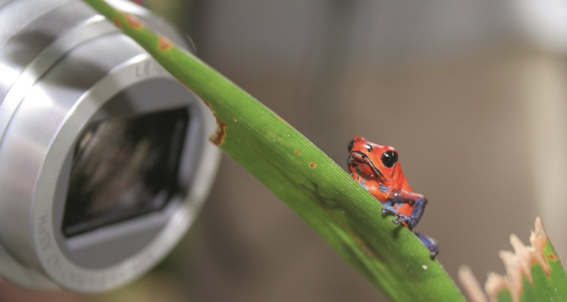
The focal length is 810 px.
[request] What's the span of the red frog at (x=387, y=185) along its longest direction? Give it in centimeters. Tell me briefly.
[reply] About 1.9 cm, I think.
